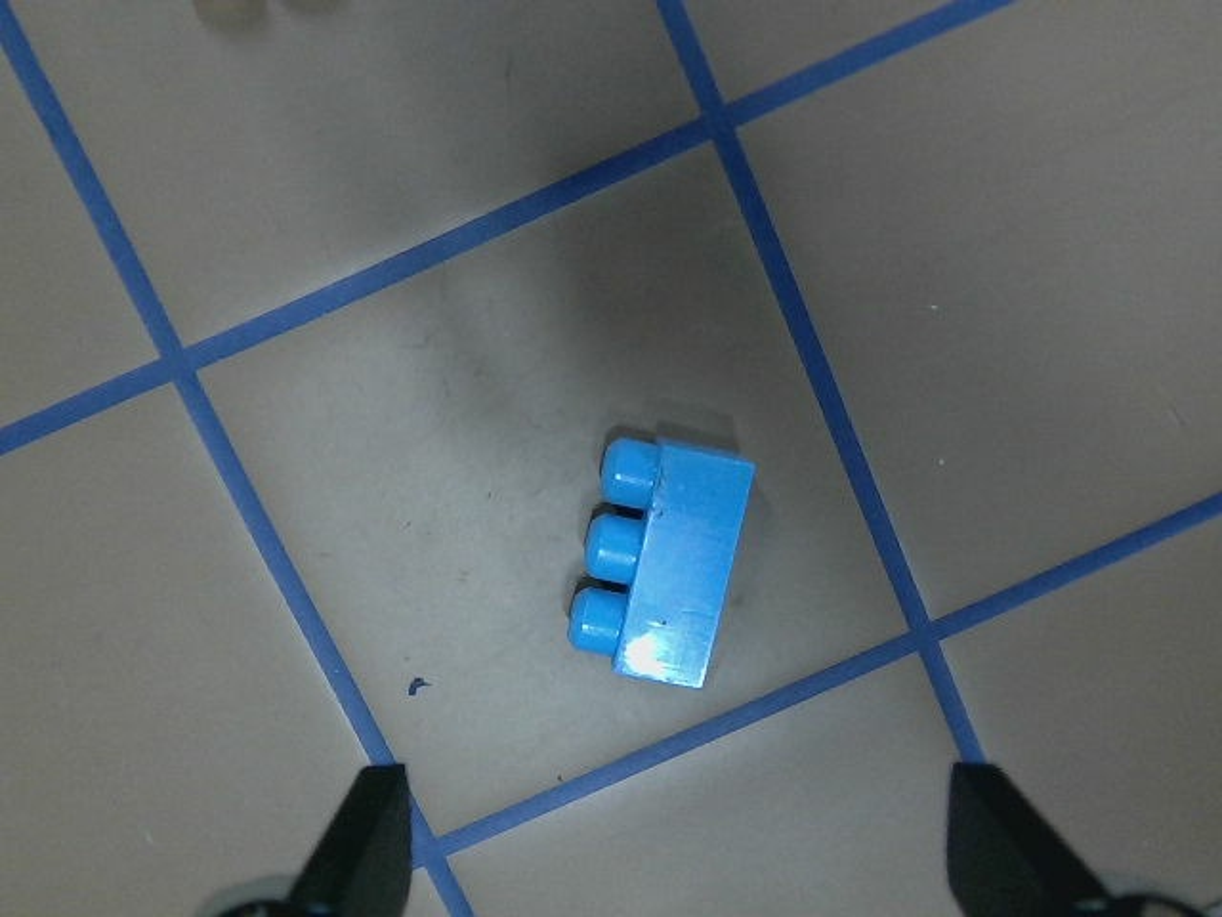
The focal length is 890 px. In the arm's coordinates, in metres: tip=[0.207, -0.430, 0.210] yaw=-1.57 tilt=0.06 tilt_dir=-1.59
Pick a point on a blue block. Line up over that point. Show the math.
Blue block: pixel (669, 554)
Going straight down, the gripper lands at: (620, 552)
Error right in the picture ≈ 0.019 m
Error up in the picture ≈ -0.001 m
Picture right, in the arm's axes = (cos(yaw), sin(yaw)) = (cos(-1.57), sin(-1.57)) = (0.001, -1.000)
Picture up, in the arm's axes = (-sin(yaw), cos(yaw)) = (1.000, 0.001)
Move = error right × picture right + error up × picture up = 0.019 × (0.001, -1.000) + (-0.001) × (1.000, 0.001) = (-0.001, -0.019) m
New position = tip + move = (0.207, -0.430) + (-0.001, -0.019) = (0.206, -0.449) m
Length of the move = √((-0.001)² + (-0.019)²) = 0.019 m
Lined up to begin with (within 0.02 m)? 0.019 < 0.02, so yes
